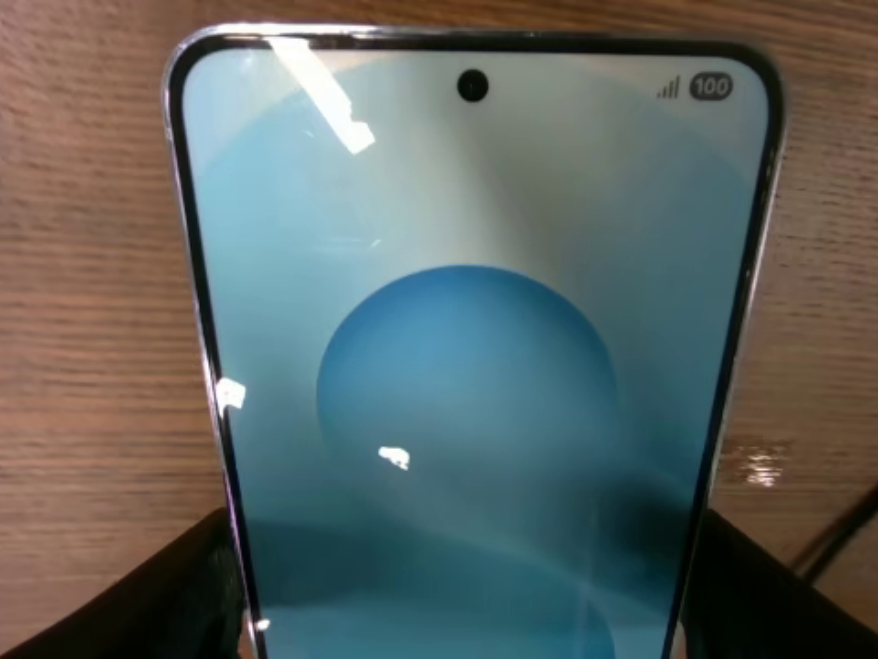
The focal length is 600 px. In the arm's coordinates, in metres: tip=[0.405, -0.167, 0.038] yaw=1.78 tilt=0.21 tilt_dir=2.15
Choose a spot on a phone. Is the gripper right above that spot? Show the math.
Phone: pixel (476, 198)
Where the gripper would land: (465, 541)
Offset right in the image ~ -0.001 m
Offset up in the image ~ 0.055 m
Image right, in the arm's axes = (cos(yaw), sin(yaw)) = (cos(1.78), sin(1.78)) = (-0.208, 0.978)
Image up, in the arm's axes = (-sin(yaw), cos(yaw)) = (-0.978, -0.208)
Move = offset right * image right + offset up * image up = -0.001 * (-0.208, 0.978) + 0.055 * (-0.978, -0.208) = (-0.054, -0.012) m
New position = tip + move = (0.405, -0.167) + (-0.054, -0.012) = (0.351, -0.179) m
Length of the move = sqrt((-0.054)**2 + (-0.012)**2) = 0.055 m
Lined up (within 0.02 m)? 0.055 >= 0.02, so no
